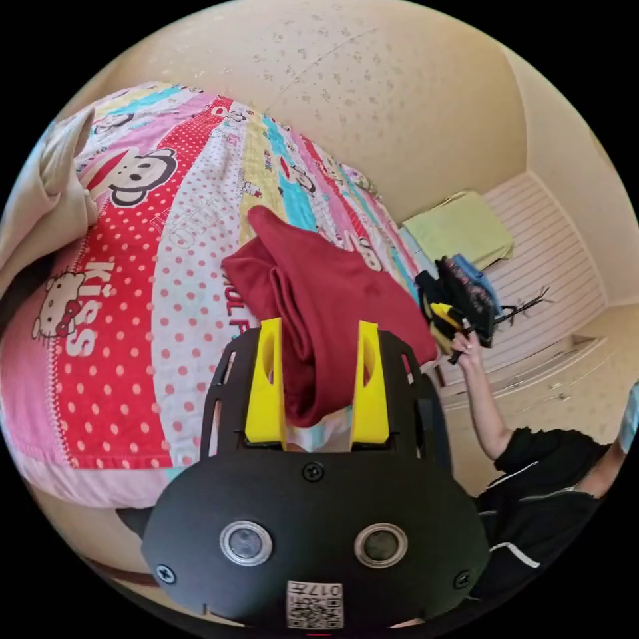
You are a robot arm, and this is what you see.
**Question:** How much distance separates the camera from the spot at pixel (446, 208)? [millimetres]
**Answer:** 1949

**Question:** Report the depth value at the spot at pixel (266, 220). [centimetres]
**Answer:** 28

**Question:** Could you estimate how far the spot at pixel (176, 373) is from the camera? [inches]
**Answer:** 6

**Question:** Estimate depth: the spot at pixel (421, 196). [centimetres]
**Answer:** 187

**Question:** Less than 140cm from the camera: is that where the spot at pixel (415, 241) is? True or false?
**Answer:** false

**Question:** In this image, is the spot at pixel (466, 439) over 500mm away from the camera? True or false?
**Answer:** true

